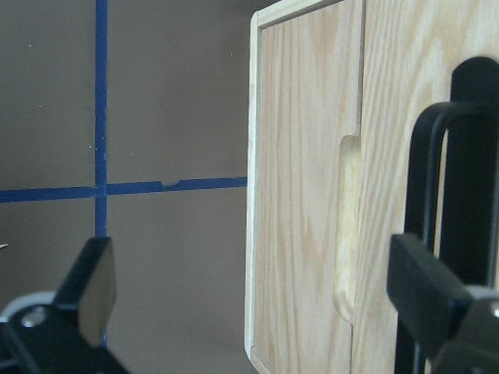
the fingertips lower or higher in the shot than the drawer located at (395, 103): Lower
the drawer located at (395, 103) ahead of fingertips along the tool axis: 4.0 inches
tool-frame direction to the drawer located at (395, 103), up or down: Up
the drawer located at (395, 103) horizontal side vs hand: Right
